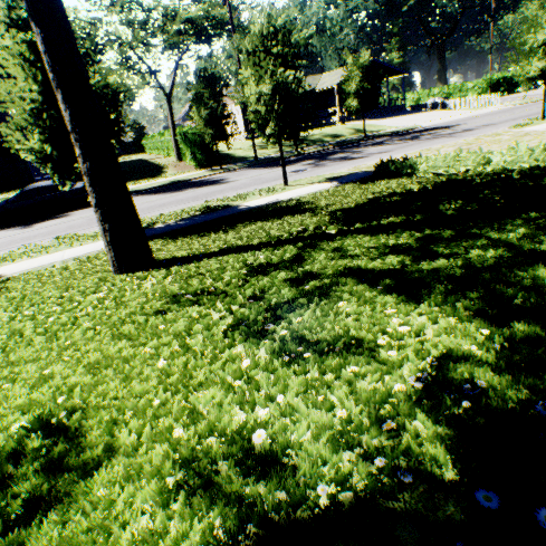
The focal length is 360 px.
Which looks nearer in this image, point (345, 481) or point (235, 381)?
point (345, 481)

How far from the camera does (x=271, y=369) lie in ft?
8.75

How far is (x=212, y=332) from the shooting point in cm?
354

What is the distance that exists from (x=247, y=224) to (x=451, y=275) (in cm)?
668

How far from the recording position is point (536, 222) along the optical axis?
421cm

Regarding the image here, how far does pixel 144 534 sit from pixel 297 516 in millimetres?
700

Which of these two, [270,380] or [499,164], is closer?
[270,380]

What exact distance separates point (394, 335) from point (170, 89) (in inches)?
1245

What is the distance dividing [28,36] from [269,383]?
36.9ft

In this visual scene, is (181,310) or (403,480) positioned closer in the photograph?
(403,480)

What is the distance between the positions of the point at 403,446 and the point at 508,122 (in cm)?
2809

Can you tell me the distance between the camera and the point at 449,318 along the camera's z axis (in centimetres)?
287

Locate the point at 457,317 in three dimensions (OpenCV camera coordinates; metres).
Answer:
(1.40, 0.33, 2.75)

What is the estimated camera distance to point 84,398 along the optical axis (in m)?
2.96

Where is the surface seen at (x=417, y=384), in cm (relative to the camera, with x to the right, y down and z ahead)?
(87, 67, 222)

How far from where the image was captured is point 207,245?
8.31 metres

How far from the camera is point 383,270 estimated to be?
389 centimetres

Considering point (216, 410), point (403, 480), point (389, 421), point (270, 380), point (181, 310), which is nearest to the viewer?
point (403, 480)

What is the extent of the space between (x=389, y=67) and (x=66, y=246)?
43415 mm

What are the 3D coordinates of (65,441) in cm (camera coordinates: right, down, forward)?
(-134, 108, 239)

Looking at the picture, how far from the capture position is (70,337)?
13.7ft

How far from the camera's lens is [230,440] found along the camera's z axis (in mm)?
2116

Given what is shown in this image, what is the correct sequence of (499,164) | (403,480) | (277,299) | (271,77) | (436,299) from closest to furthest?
1. (403,480)
2. (436,299)
3. (277,299)
4. (499,164)
5. (271,77)
